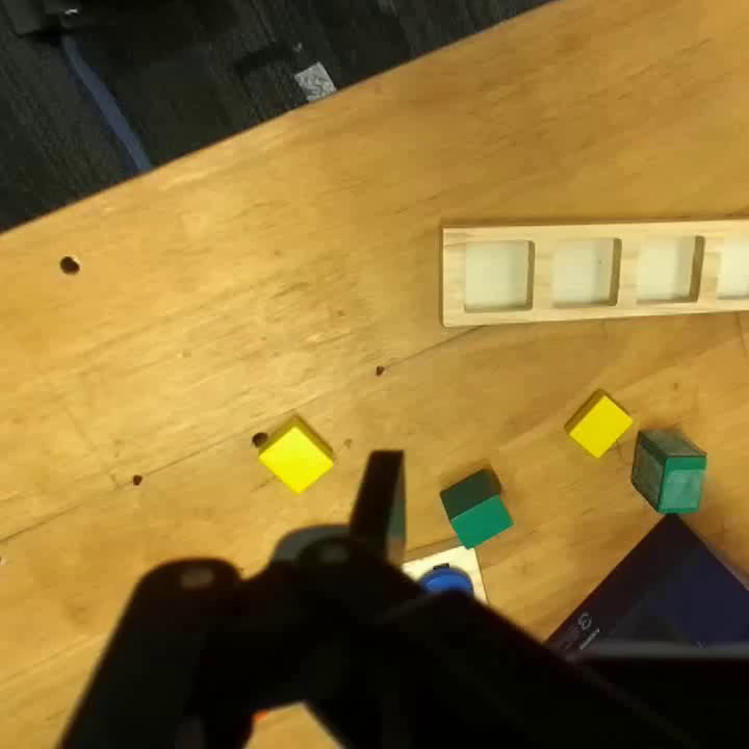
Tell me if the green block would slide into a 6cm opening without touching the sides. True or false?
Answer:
True
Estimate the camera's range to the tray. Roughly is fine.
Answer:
The tray sits about 41cm away.
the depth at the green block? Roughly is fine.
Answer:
It's 44cm away.
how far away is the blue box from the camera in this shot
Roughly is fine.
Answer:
Maybe 45cm.
